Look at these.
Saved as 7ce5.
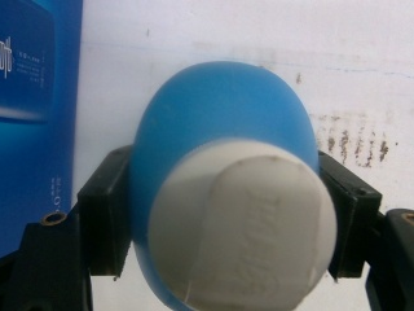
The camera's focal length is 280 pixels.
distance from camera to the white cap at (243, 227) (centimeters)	6.1
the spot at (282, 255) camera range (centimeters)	6.3
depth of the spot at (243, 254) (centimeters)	6.2
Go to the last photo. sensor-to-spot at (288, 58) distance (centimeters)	22.8
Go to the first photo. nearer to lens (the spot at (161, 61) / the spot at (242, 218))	spot at (242, 218)
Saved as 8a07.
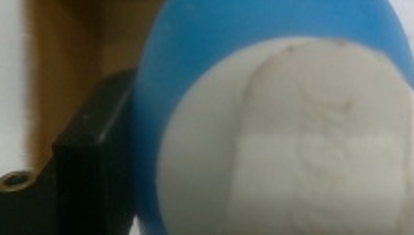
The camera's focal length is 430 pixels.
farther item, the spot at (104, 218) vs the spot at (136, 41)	spot at (136, 41)
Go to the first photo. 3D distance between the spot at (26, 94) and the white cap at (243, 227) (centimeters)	14.7
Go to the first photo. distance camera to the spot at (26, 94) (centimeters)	14.8
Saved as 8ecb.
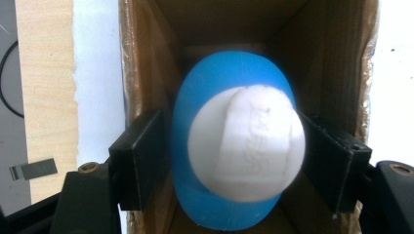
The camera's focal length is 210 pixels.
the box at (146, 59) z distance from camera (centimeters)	10.1
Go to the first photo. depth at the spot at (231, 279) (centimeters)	6.3
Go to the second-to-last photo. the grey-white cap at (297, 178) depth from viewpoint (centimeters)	6.1
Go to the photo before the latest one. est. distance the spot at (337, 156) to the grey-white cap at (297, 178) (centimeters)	0.6
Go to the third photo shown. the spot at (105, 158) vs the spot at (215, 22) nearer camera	spot at (215, 22)
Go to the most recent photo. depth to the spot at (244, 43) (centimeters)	22.2
